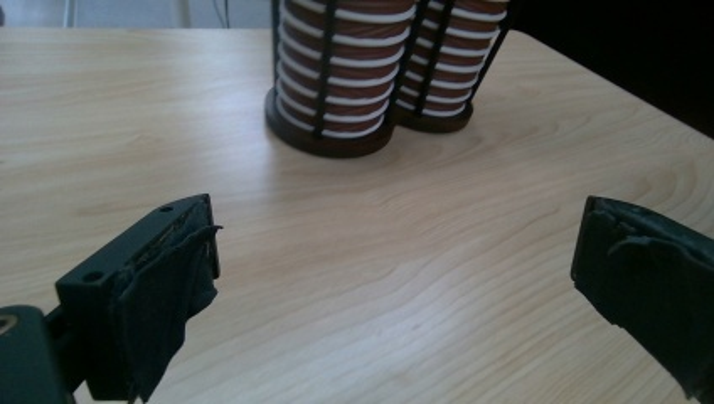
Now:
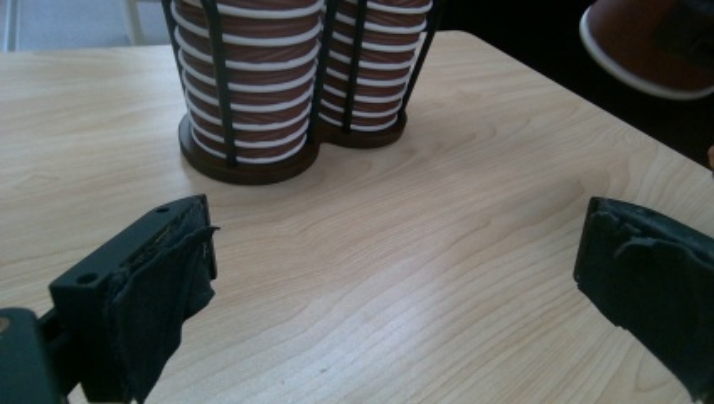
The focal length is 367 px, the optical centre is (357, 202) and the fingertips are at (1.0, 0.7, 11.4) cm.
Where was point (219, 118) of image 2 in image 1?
[315, 91]
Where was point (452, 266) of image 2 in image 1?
[526, 246]
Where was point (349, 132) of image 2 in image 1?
[420, 116]
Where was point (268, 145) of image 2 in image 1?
[354, 120]
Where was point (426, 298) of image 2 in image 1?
[506, 272]
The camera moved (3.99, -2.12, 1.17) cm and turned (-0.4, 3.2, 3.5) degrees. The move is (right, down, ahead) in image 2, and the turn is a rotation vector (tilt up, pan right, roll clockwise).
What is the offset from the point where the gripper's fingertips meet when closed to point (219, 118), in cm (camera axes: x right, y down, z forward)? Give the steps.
Same point in image 1: (315, 91)
Lens distortion: small
Corrected for the turn = (315, 91) rotated by (0.4, -3.2, -3.5) degrees = (287, 91)
Shift in x = 287 - 219 = 68 px
Pixels from centre = 287 - 357 = -70 px
Depth = (focal length * move right - pixels from centre * move ahead) / shift = (367 * 3.99 - (-70) * 1.17) / 68 = (1464.33 - (-81.9)) / 68 = 1546.23 / 68 = 22.7 cm
Right of the camera = (x - centre x) * depth / focal length = (219 - 357) * 22.7 / 367 = -8.5 cm
Down from the camera = (y - centre y) * depth / focal length = (118 - 202) * 22.7 / 367 = -5.2 cm
Offset = (right, down, depth) - fingertips = (-8.5, -5.2, 22.7) - (1.0, 0.7, 11.4) = (-9.5, -5.9, 11.3) cm
If I closed now, would that point be between the fingertips? no
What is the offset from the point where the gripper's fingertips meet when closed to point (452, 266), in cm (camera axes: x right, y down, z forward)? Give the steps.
Same point in image 1: (526, 246)
Lens distortion: small
Corrected for the turn = (526, 246) rotated by (0.4, -3.2, -3.5) degrees = (504, 233)
Shift in x = 504 - 452 = 52 px
Pixels from centre = 504 - 357 = 147 px
Depth = (focal length * move right - pixels from centre * move ahead) / shift = (367 * 3.99 - 147 * 1.17) / 52 = (1464.33 - 171.99) / 52 = 1292.34 / 52 = 24.9 cm
Right of the camera = (x - centre x) * depth / focal length = (452 - 357) * 24.9 / 367 = 6.4 cm
Down from the camera = (y - centre y) * depth / focal length = (266 - 202) * 24.9 / 367 = 4.3 cm
Offset = (right, down, depth) - fingertips = (6.4, 4.3, 24.9) - (1.0, 0.7, 11.4) = (5.4, 3.6, 13.5) cm
If I closed now, would that point be between the fingertips? no
